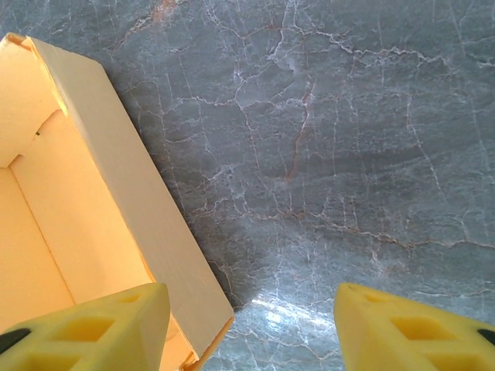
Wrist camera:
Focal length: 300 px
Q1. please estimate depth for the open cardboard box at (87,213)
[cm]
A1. Roughly 17.0 cm

